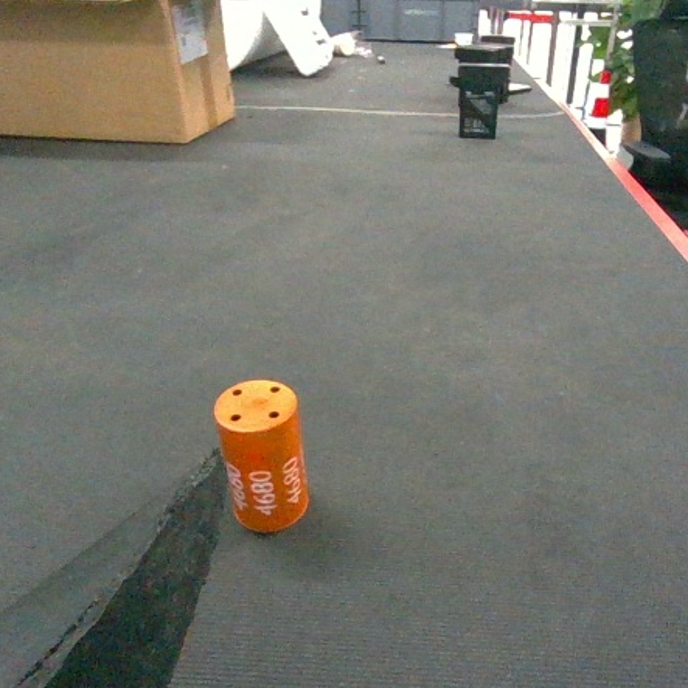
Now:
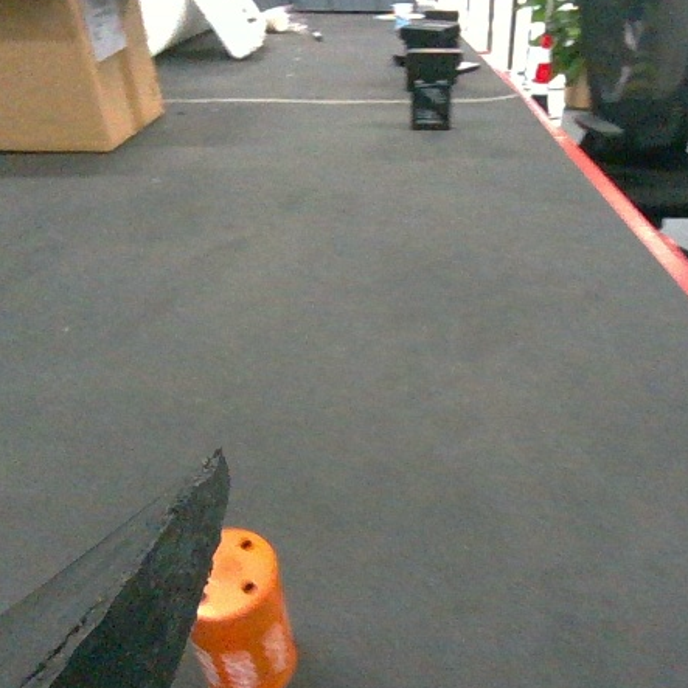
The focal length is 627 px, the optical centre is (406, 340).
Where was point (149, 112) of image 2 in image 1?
[223, 113]
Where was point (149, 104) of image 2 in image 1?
[223, 106]
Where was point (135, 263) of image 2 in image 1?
[201, 227]
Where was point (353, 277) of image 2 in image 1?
[390, 247]
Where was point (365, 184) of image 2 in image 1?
[411, 177]
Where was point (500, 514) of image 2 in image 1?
[496, 422]
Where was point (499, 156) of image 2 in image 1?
[539, 161]
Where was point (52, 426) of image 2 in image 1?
[122, 336]
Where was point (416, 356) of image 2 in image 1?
[439, 307]
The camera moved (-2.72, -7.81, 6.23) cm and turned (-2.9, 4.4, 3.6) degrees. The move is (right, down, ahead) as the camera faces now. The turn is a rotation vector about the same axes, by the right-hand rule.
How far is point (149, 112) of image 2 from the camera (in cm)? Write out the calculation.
Same point in image 1: (223, 113)
Lens distortion: small
Without the rotation = (223, 113) rotated by (2.9, -4.4, -3.6) degrees = (149, 84)
Shift in y = 84 - 112 = -28 px
Pixels from centre = 84 - 340 = -256 px
Depth = (focal length * move down - pixels from centre * move ahead) / shift = (627 * (-7.81) - (-256) * 6.23) / (-28) = (-4896.87 - (-1594.88)) / (-28) = -3301.99 / (-28) = 117.9 cm
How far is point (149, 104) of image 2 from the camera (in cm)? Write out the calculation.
Same point in image 1: (223, 106)
Lens distortion: small
Without the rotation = (223, 106) rotated by (2.9, -4.4, -3.6) degrees = (149, 76)
Shift in y = 76 - 104 = -28 px
Pixels from centre = 76 - 340 = -264 px
Depth = (focal length * move down - pixels from centre * move ahead) / shift = (627 * (-7.81) - (-264) * 6.23) / (-28) = (-4896.87 - (-1644.72)) / (-28) = -3252.15 / (-28) = 116.1 cm
